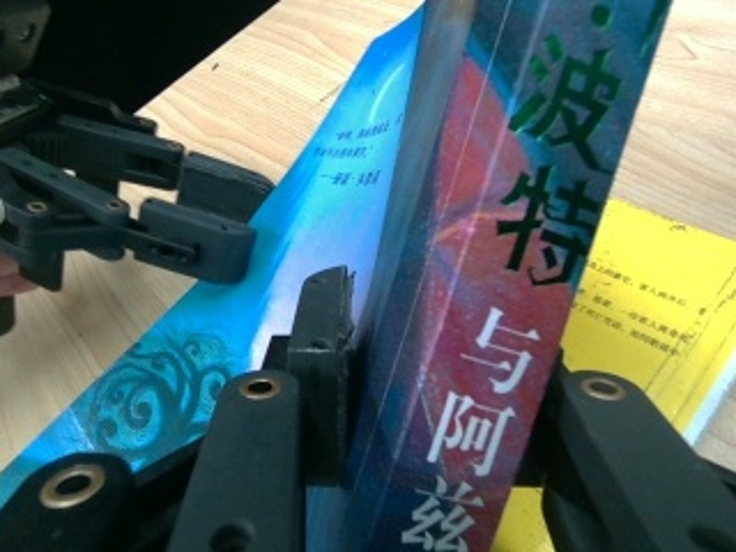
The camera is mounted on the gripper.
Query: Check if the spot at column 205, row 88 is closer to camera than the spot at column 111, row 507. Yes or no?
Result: no
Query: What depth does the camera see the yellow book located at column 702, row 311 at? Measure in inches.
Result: 6.0
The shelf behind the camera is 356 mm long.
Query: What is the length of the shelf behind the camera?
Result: 356 mm
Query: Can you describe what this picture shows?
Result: A black gripper holds a book with Chinese characters on its spine above a light wooden table, with a blue cover and a yellow book nearby and another black gripper at the left.
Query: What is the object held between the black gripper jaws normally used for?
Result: Reading
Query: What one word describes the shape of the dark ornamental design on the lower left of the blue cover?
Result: Swirls
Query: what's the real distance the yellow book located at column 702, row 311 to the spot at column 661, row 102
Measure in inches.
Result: 4.7
